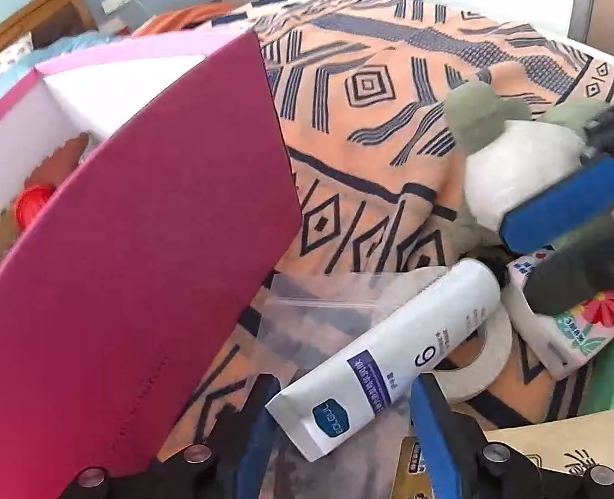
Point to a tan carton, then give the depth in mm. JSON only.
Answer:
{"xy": [599, 445], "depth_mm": 67}

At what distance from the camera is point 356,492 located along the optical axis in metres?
0.110

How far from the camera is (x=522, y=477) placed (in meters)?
0.055

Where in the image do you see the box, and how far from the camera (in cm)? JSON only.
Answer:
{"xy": [118, 287], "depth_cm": 10.0}

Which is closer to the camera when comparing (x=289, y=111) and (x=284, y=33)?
(x=289, y=111)

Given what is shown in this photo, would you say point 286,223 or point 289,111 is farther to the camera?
point 289,111

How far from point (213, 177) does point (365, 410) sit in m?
0.093

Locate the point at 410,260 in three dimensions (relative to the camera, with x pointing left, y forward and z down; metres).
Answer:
(-0.049, 0.169, 0.005)

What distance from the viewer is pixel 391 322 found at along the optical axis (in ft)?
0.384

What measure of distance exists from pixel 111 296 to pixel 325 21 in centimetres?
41.0

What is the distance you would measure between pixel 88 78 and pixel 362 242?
0.661 feet

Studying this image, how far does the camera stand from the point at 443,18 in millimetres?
348

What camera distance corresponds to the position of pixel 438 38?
0.312 m

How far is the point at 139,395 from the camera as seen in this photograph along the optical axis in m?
0.119

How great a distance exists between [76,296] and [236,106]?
0.261 feet

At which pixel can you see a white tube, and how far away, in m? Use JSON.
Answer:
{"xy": [393, 347], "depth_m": 0.111}

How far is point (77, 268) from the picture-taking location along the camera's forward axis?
8.5 centimetres

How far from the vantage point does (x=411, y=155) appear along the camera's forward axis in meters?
0.197

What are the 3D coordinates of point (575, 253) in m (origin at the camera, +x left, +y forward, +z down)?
(-0.066, 0.074, -0.001)

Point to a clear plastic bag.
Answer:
(321,299)

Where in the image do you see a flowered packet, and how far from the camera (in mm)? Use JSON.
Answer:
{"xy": [591, 311], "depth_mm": 111}

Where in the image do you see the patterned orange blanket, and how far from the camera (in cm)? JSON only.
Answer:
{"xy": [381, 66], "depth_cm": 28.1}

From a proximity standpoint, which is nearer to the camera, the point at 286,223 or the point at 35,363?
the point at 35,363
